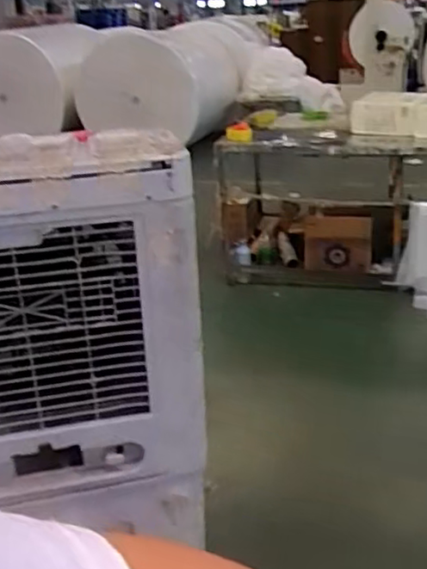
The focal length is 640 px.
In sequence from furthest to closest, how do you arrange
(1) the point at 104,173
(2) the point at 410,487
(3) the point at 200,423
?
(2) the point at 410,487 > (3) the point at 200,423 > (1) the point at 104,173

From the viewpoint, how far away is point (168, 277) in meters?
1.301

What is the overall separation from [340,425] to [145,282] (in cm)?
156.5

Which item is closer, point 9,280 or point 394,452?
point 9,280

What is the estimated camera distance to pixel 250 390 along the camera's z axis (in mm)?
2747

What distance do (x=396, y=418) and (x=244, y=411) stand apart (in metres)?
0.616

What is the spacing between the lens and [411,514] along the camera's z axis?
2.262 metres

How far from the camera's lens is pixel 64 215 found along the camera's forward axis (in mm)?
1182

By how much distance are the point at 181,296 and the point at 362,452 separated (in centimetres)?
145.6

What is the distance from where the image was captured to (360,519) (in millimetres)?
2308

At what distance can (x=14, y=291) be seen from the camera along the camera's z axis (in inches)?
48.82

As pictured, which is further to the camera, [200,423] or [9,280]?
[200,423]

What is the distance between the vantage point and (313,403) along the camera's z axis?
2694 millimetres

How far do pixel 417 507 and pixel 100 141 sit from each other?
5.632 ft

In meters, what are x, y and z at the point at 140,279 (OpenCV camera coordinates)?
(-0.145, -0.011, 1.282)

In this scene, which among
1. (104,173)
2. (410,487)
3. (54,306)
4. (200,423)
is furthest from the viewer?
(410,487)

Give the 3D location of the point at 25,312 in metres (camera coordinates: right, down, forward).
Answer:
(-0.368, 0.054, 1.269)

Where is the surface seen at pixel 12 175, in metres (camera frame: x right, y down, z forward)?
(-0.355, -0.194, 1.131)

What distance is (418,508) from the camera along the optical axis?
2.266 metres

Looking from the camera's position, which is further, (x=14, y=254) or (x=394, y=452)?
(x=394, y=452)

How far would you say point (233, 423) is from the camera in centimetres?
264.0

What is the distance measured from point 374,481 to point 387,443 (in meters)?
0.160

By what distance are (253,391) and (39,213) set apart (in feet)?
5.751
